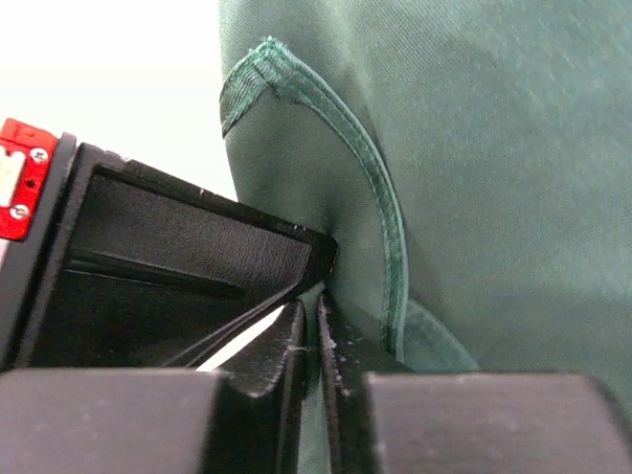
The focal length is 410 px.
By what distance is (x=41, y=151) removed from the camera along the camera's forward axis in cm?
7.0

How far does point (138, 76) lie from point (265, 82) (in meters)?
0.107

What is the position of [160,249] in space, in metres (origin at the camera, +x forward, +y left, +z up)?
(0.093, 0.035, -0.003)

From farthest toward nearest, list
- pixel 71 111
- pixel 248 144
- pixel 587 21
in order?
pixel 71 111, pixel 248 144, pixel 587 21

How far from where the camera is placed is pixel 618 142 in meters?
0.087

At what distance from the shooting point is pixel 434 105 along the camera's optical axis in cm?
10.0

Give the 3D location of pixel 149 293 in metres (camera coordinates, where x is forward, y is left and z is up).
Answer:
(0.093, 0.038, -0.013)

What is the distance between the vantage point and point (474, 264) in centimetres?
10.8

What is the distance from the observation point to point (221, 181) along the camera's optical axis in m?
0.176

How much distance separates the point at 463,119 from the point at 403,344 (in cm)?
6.5

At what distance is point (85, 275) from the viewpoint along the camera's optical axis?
3.31 inches

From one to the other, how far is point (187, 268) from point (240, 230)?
0.017 metres

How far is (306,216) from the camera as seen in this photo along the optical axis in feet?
0.433

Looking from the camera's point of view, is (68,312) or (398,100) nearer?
(68,312)

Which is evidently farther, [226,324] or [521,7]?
[226,324]

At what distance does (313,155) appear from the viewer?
12.4 centimetres

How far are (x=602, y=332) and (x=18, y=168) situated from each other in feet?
0.419
